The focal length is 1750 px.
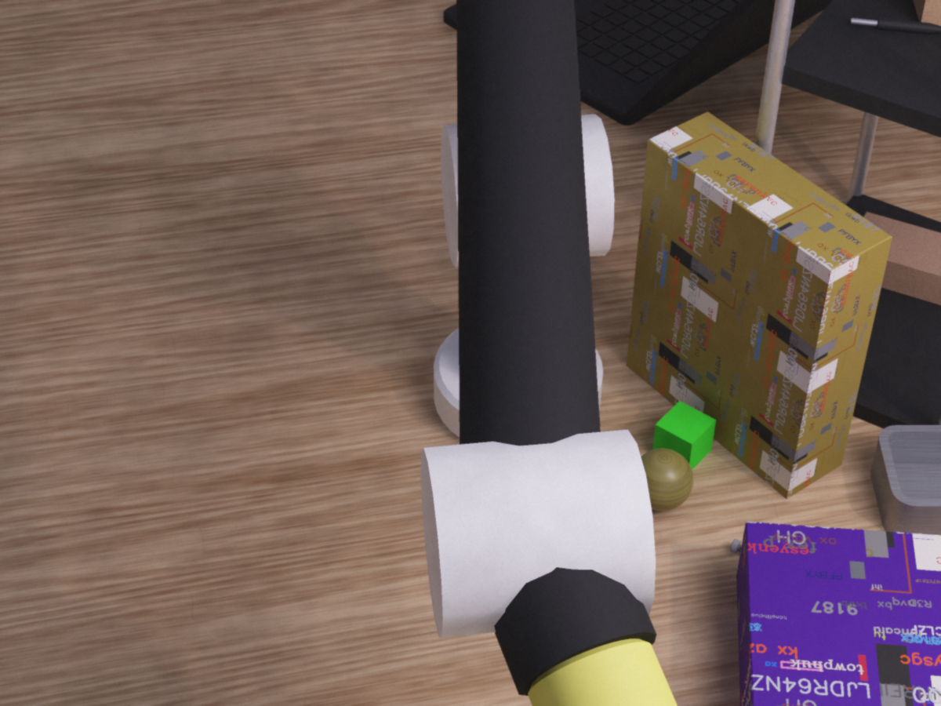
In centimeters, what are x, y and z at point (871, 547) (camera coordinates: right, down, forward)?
(25.5, 12.4, 111.2)

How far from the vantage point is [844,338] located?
1.135m

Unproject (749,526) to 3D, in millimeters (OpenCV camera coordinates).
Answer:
(179, 112, 1124)

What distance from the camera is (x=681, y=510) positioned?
47.59 inches

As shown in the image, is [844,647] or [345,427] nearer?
[844,647]

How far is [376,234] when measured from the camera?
4.681 feet

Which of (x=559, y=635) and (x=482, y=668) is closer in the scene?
(x=559, y=635)

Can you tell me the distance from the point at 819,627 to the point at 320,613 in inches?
12.59

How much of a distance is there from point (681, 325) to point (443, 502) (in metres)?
0.456

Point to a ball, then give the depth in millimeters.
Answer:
(667, 478), 1179 millimeters

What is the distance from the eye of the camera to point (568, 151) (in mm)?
968

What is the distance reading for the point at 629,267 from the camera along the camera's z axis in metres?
1.399

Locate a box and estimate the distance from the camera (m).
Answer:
(753,300), 1.151 m

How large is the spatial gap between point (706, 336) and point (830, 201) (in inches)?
5.54

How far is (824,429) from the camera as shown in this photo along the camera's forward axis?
119.2cm

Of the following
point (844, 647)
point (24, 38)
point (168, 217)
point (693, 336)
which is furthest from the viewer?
point (24, 38)

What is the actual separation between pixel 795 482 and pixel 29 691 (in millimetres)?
528

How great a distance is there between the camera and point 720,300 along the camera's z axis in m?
1.181

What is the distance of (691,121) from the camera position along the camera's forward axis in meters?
1.188
